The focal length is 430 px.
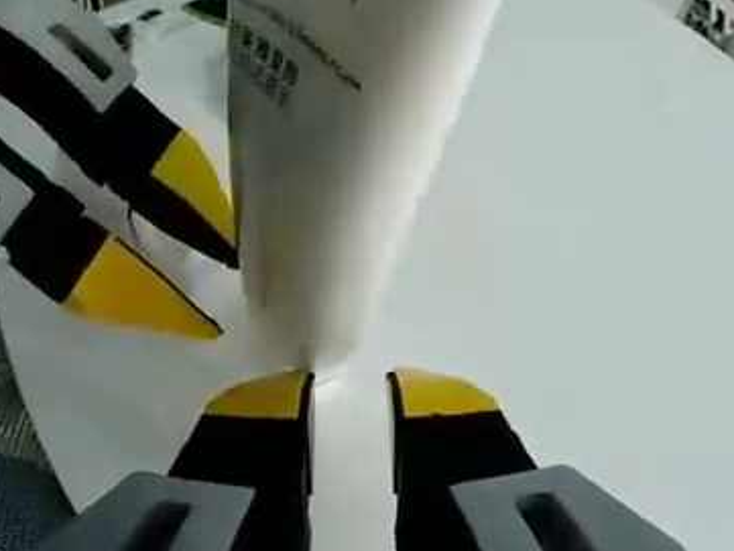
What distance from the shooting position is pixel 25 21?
0.08 m

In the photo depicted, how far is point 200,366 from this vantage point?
0.567ft

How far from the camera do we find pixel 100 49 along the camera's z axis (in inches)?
4.03

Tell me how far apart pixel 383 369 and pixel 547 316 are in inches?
3.62

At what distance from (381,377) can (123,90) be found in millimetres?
149

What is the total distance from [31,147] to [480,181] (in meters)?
0.30

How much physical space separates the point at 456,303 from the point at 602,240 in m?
0.12

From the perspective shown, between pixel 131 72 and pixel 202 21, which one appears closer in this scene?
pixel 131 72

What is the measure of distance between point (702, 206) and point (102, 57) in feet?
1.37

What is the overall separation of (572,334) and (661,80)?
433 mm

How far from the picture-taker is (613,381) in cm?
19.5

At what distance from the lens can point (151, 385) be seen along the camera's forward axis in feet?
0.54

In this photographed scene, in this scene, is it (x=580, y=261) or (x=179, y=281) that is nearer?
(x=179, y=281)

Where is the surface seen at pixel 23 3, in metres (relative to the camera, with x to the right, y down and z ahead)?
(-0.105, -0.075, 0.078)

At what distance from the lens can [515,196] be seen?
0.836 feet

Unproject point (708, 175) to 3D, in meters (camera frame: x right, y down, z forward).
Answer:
(0.336, -0.075, 0.315)

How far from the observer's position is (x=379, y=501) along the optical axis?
0.16 m

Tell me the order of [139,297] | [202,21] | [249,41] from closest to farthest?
[249,41] < [139,297] < [202,21]

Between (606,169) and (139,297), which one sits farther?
(606,169)

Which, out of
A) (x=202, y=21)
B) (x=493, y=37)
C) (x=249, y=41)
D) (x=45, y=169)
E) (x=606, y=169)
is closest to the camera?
(x=249, y=41)

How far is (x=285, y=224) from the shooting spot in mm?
77

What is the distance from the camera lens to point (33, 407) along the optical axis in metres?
0.14

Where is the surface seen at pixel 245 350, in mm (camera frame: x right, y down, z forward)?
(-52, 34, 181)
